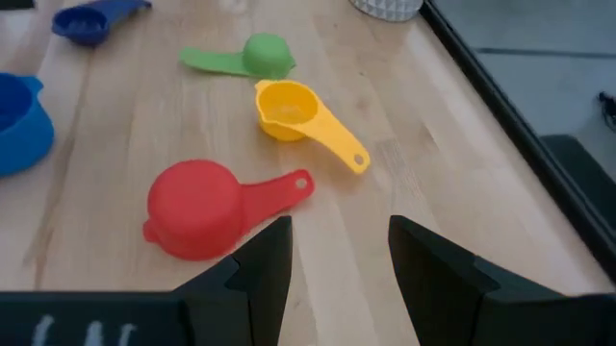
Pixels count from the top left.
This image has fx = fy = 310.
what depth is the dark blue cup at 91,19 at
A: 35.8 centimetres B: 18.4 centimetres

A

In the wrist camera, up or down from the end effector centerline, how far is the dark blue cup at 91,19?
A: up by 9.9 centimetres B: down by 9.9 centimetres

A

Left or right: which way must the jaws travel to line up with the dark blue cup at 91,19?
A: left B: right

A

